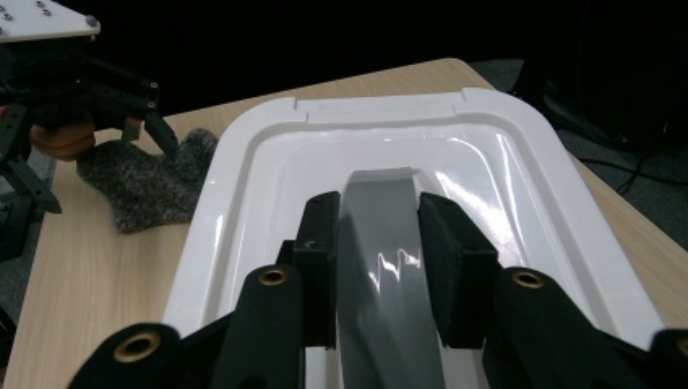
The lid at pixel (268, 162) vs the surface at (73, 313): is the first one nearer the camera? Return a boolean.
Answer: True
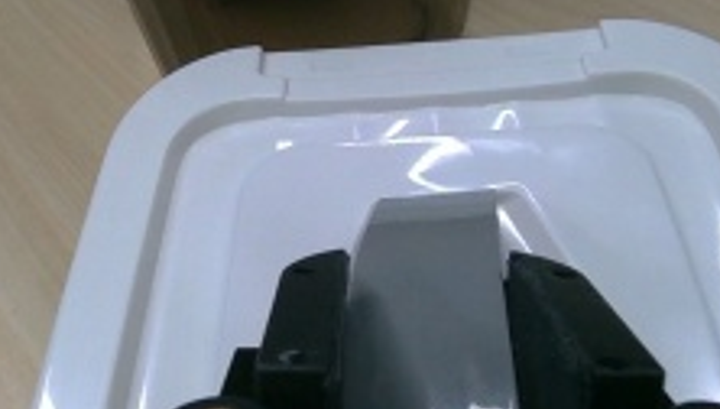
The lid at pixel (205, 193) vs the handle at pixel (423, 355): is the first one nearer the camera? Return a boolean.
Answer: False
